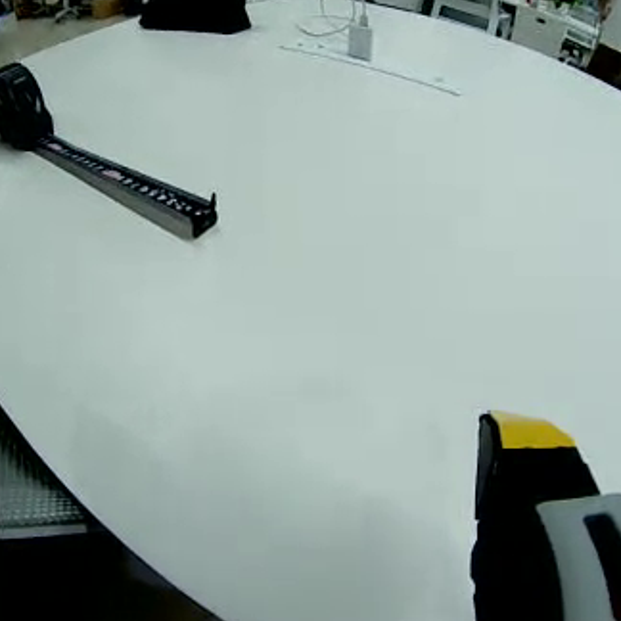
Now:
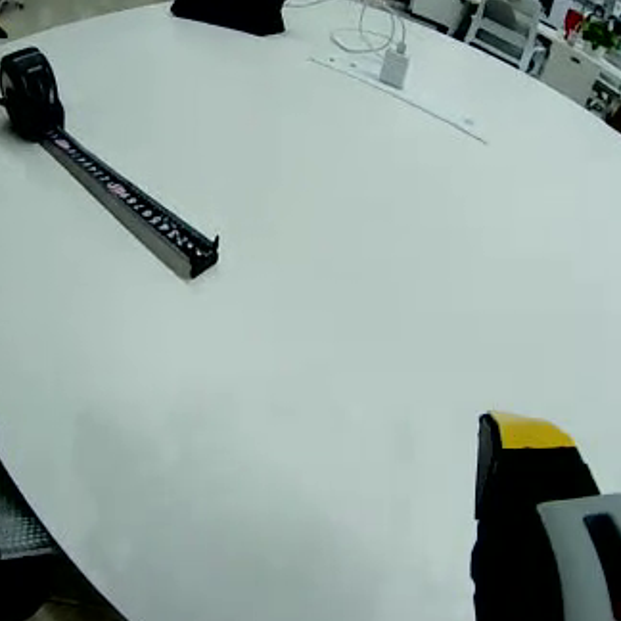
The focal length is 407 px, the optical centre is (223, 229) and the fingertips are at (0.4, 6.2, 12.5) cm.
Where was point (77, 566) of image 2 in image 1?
[115, 536]
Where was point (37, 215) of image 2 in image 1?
[37, 210]
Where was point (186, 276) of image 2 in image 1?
[188, 236]
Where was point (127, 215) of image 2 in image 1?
[124, 195]
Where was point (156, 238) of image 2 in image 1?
[154, 209]
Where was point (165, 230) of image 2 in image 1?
[163, 200]
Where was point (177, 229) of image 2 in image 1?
[174, 196]
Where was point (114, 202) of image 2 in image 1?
[110, 185]
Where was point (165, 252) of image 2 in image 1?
[165, 218]
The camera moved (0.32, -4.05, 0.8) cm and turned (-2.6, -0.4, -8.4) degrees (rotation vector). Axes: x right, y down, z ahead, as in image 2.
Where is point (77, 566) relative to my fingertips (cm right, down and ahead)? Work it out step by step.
Match in image 1: (115, 536)
Lens distortion: too large to triangulate
Estimated depth ≈ 13.4 cm
Right of the camera ≈ -6.9 cm
Down from the camera ≈ 16.0 cm
From the fingertips = (right, down, depth) - fingertips = (-6.9, 16.0, 13.4) - (0.4, 6.2, 12.5) = (-7.3, 9.8, 0.9) cm
If I closed now, would that point be between the fingertips? no
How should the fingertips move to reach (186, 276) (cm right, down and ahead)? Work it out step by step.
Match in image 1: (188, 236)
Lens distortion: small
Corrected for the turn = (188, 236) rotated by (2.6, 0.4, 8.4) degrees = (192, 213)
Disparity in y = 213 - 276 = -63 px
Pixels from centre = 213 - 229 = -16 px
Depth = (focal length * move down - pixels from centre * move ahead) / disparity = (407 * (-4.05) - (-16) * 0.8) / (-63) = (-1648.35 - (-12.8)) / (-63) = -1635.55 / (-63) = 26.0 cm
Right of the camera = (x - centre x) * depth / focal length = (186 - 223) * 26.0 / 407 = -2.4 cm
Down from the camera = (y - centre y) * depth / focal length = (276 - 229) * 26.0 / 407 = 3.0 cm
From the fingertips = (right, down, depth) - fingertips = (-2.4, 3.0, 26.0) - (0.4, 6.2, 12.5) = (-2.8, -3.2, 13.5) cm
If I closed now, would that point be between the fingertips? no
